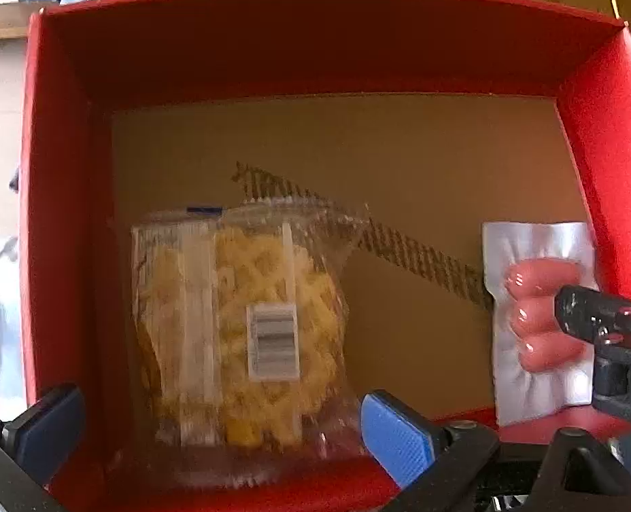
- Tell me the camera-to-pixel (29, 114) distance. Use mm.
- Pixel (29, 114) lies at roughly 143 millimetres from the camera.
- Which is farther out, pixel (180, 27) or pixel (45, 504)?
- Comparing pixel (45, 504) and pixel (180, 27), the more distant object is pixel (180, 27).
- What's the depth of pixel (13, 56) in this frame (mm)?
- In this image, the depth of pixel (13, 56) is roughly 839 millimetres.
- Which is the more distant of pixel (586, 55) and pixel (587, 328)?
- When pixel (586, 55) and pixel (587, 328) are compared by camera distance, the farther is pixel (586, 55).
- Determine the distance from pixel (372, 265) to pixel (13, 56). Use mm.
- The distance from pixel (372, 265) to pixel (13, 56) is 969 millimetres.
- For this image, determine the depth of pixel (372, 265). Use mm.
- The camera sees pixel (372, 265) at a depth of 222 millimetres.
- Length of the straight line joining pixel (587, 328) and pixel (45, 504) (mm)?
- A straight line from pixel (587, 328) to pixel (45, 504) would be 163 millimetres long.
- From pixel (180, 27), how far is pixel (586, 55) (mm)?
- The distance of pixel (180, 27) from pixel (586, 55) is about 214 millimetres.
